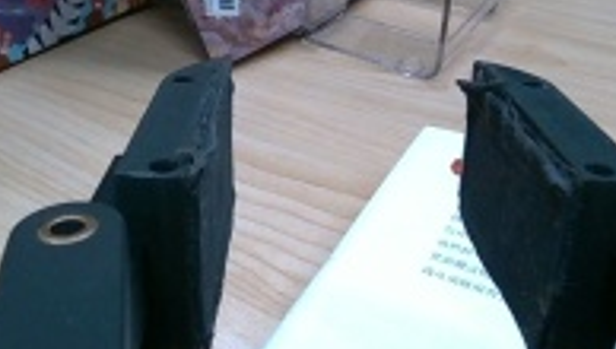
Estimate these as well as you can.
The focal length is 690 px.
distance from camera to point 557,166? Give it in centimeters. It's about 7.8 centimeters away.
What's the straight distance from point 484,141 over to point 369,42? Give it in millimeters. approx 304 millimeters
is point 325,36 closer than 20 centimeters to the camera No
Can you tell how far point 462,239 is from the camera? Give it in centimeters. The depth is 19.9 centimeters.
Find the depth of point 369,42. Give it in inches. 15.5 inches from the camera.
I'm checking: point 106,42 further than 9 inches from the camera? Yes
